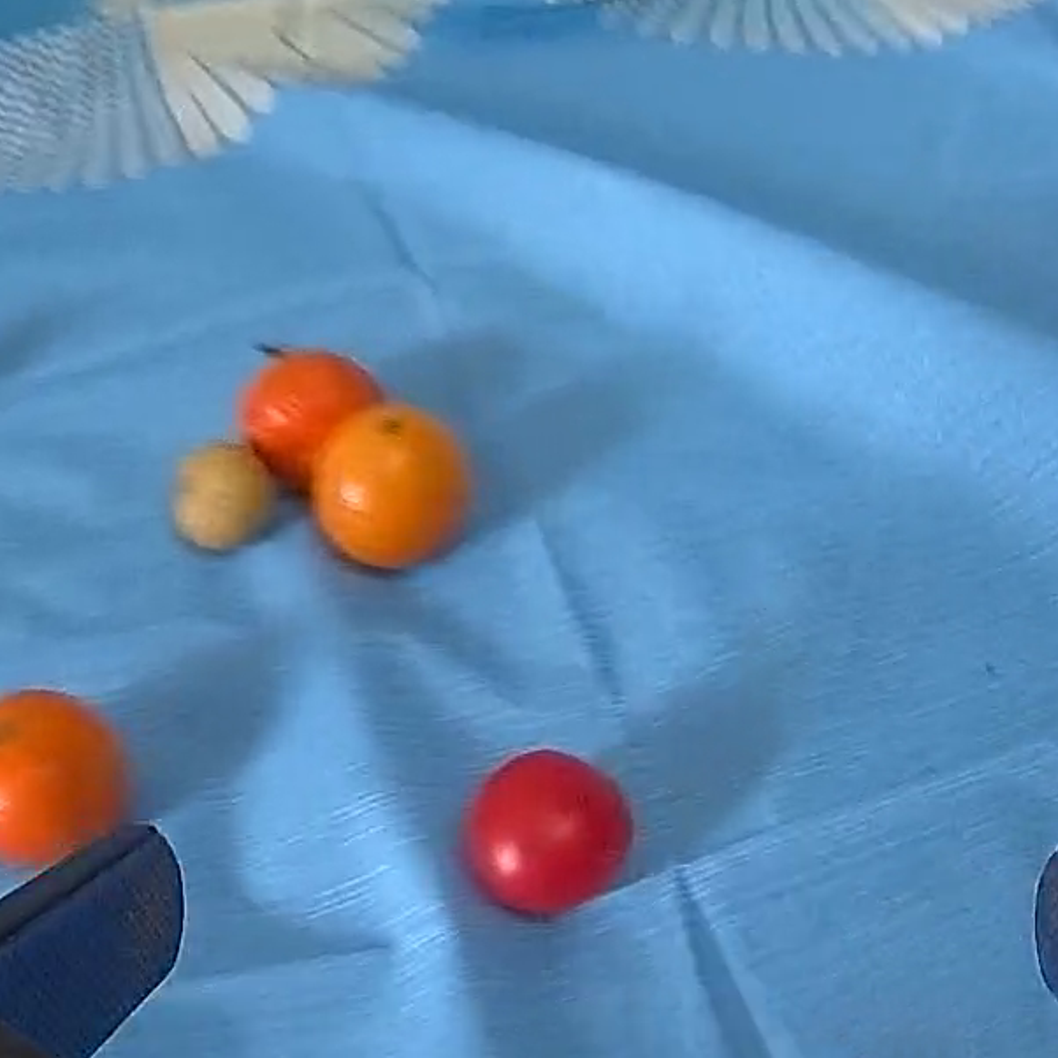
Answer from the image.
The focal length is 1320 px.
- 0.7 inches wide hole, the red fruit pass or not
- No.
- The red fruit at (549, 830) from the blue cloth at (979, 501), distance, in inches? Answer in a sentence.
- The red fruit and the blue cloth are 5.6 inches apart.
